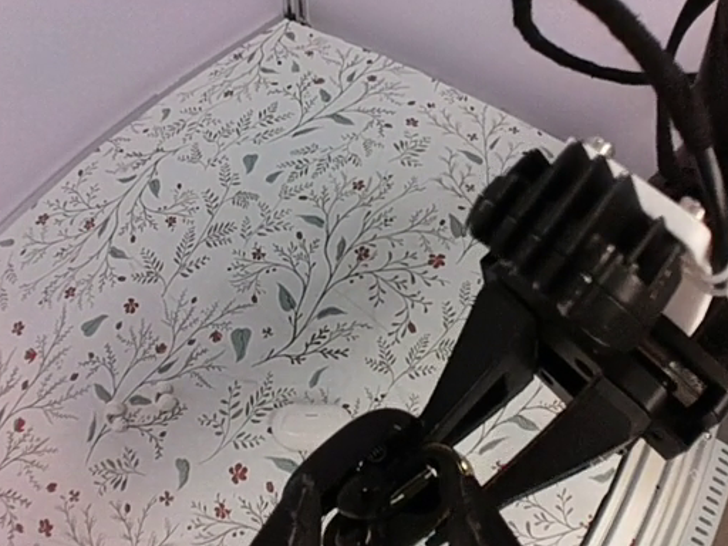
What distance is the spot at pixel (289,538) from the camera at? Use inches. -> 2.8 in
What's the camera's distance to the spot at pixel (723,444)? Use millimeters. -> 380 mm
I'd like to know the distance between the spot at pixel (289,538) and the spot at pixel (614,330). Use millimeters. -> 62 mm
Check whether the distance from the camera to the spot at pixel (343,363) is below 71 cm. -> yes
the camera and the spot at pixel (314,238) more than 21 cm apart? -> yes
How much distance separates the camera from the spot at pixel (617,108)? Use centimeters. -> 54.6 cm
